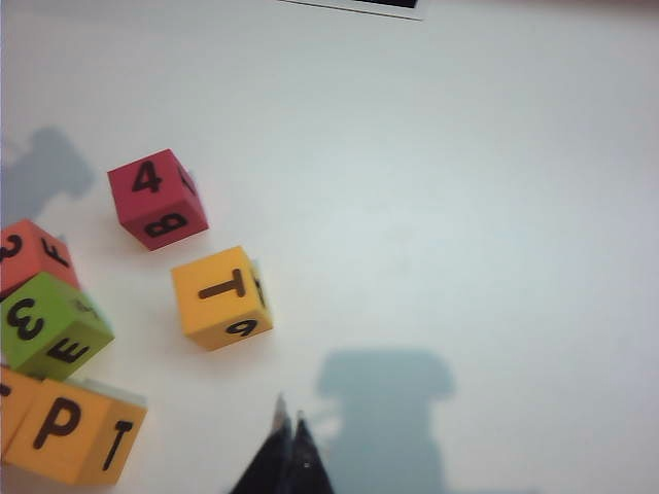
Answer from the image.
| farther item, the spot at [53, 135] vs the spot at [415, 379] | spot at [53, 135] |
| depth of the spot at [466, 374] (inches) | 12.8 |
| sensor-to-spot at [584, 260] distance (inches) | 13.8 |
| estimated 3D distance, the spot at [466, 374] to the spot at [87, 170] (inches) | 14.5 |
